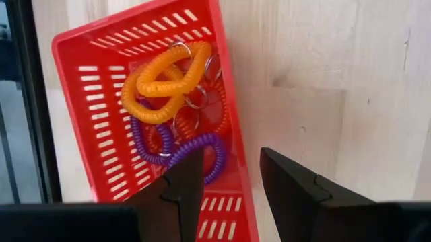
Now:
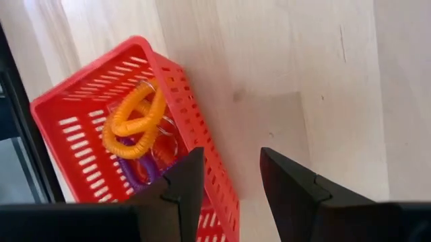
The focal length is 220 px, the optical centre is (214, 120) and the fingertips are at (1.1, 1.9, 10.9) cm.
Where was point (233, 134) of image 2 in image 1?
[262, 120]
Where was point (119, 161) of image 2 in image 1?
[132, 125]
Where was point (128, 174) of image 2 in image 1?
[139, 140]
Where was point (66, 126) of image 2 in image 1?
[85, 74]
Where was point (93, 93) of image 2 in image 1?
[120, 44]
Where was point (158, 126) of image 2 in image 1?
[185, 95]
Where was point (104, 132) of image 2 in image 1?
[123, 90]
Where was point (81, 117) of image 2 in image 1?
[102, 68]
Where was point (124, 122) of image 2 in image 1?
[153, 81]
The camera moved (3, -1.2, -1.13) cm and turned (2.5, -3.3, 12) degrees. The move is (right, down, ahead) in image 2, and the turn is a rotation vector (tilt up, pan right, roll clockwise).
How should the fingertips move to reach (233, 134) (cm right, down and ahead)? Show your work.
In image 1: (262, 120)
Lens distortion: small
Corrected for the turn = (262, 120) rotated by (-2.5, 3.3, -12) degrees = (275, 118)
Parallax in x = 275 − 233 = 42 px
Pixels from centre = 275 − 214 = 61 px
Depth = (focal length × move right − pixels from centre × move ahead) / parallax = (220 × 3 − 61 × (-1.13)) / 42 = (660 − (-68.93)) / 42 = 728.93 / 42 = 17.4 cm
Right of the camera = (x − centre x) × depth / focal length = (233 − 214) × 17.4 / 220 = 1.5 cm
Down from the camera = (y − centre y) × depth / focal length = (134 − 120) × 17.4 / 220 = 1.1 cm
From the fingertips = (right, down, depth) − fingertips = (1.5, 1.1, 17.4) − (1.1, 1.9, 10.9) = (0.4, -0.8, 6.5) cm
Between the fingers? no
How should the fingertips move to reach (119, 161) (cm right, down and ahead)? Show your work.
In image 1: (132, 125)
Lens distortion: small
Corrected for the turn = (132, 125) rotated by (-2.5, 3.3, -12) degrees = (150, 150)
Parallax in x = 150 − 119 = 31 px
Pixels from centre = 150 − 214 = -64 px
Depth = (focal length × move right − pixels from centre × move ahead) / parallax = (220 × 3 − (-64) × (-1.13)) / 31 = (660 − 72.32) / 31 = 587.68 / 31 = 19.0 cm
Right of the camera = (x − centre x) × depth / focal length = (119 − 214) × 19.0 / 220 = -8.2 cm
Down from the camera = (y − centre y) × depth / focal length = (161 − 120) × 19.0 / 220 = 3.5 cm
From the fingertips = (right, down, depth) − fingertips = (-8.2, 3.5, 19.0) − (1.1, 1.9, 10.9) = (-9.3, 1.6, 8.1) cm
Between the fingers? no
